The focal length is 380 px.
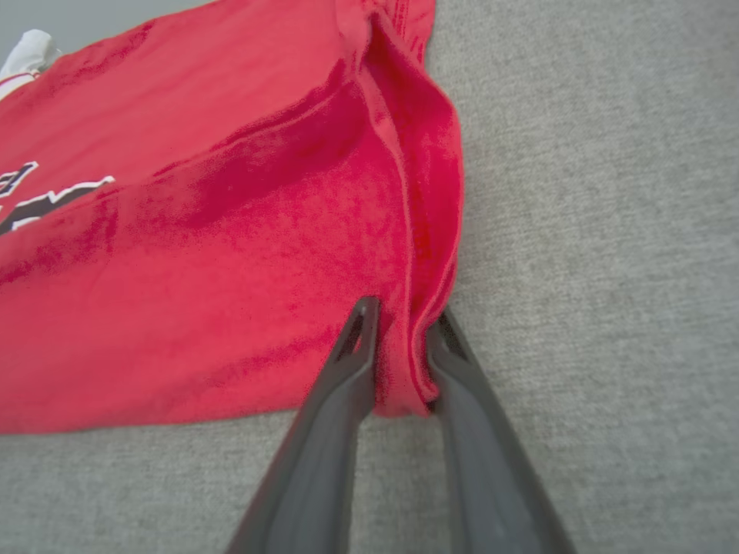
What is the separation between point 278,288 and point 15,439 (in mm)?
110

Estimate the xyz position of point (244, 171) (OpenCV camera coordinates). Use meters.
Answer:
(-0.039, -0.033, 0.121)

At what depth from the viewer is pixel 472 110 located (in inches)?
4.88

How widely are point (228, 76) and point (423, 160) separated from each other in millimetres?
115

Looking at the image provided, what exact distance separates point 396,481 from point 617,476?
48mm

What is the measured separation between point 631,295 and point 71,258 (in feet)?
0.59

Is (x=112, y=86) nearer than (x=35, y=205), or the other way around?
(x=35, y=205)

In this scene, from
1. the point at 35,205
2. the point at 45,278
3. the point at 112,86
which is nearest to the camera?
the point at 45,278

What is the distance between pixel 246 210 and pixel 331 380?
7.4cm

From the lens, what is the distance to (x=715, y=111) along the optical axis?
9.7cm

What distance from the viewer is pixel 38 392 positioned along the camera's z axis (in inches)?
4.92

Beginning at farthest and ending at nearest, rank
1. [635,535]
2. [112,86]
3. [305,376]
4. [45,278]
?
[112,86] > [45,278] > [305,376] > [635,535]

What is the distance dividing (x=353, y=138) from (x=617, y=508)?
0.11 metres

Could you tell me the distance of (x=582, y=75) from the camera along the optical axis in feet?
0.38

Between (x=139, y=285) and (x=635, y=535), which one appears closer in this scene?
(x=635, y=535)

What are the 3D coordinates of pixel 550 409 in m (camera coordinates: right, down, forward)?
(0.041, 0.030, 0.084)

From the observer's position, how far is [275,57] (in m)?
0.17

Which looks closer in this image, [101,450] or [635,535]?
[635,535]

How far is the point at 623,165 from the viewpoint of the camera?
0.10 m

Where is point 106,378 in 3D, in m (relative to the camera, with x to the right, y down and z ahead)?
(-0.081, 0.032, 0.119)

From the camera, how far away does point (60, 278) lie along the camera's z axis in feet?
0.47

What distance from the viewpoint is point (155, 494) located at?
0.351ft

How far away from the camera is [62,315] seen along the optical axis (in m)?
0.14
